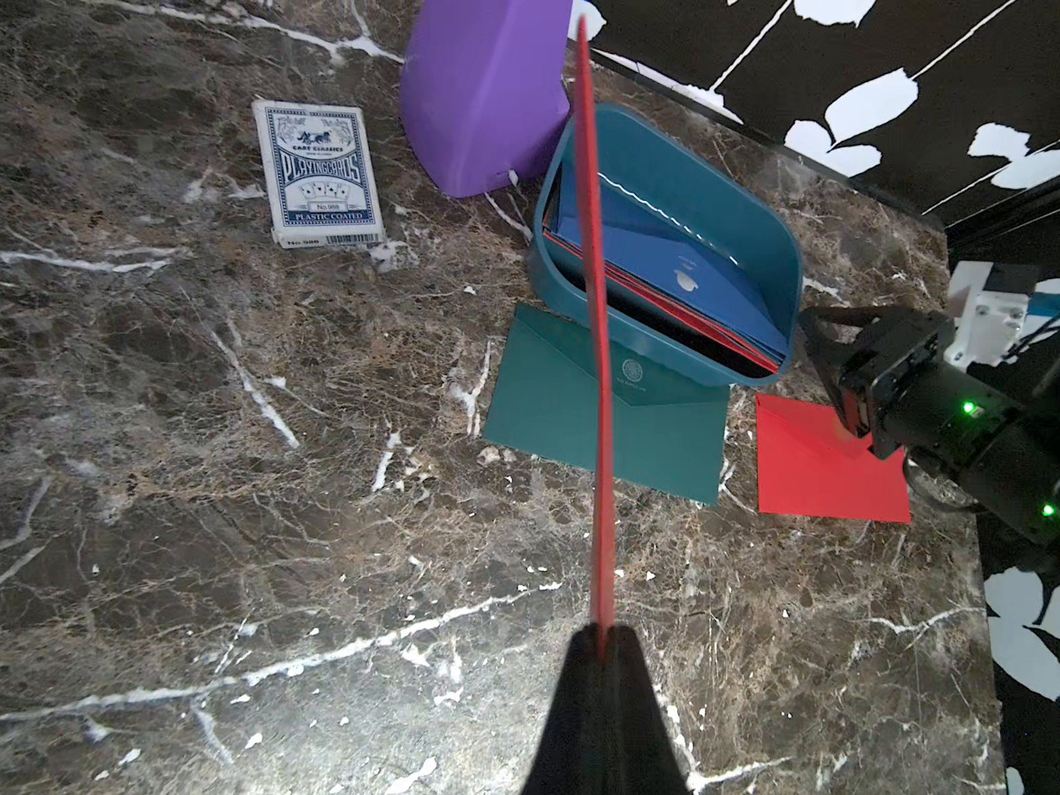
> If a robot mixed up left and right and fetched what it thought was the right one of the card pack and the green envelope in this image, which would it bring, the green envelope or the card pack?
the card pack
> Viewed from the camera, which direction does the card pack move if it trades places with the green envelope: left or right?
right
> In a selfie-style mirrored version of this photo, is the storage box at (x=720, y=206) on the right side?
no
